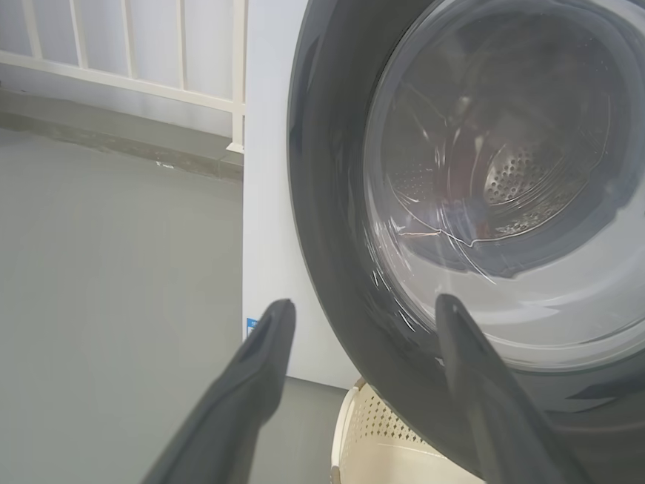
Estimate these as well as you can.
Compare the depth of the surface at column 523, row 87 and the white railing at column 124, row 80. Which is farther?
the white railing at column 124, row 80
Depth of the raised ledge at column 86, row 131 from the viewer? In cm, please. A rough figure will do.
roughly 122 cm
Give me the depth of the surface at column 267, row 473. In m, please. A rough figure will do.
roughly 0.49 m
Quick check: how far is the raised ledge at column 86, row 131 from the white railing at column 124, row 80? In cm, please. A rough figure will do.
roughly 20 cm
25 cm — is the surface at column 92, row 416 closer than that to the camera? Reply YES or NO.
NO
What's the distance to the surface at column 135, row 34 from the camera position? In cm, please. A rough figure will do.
roughly 110 cm
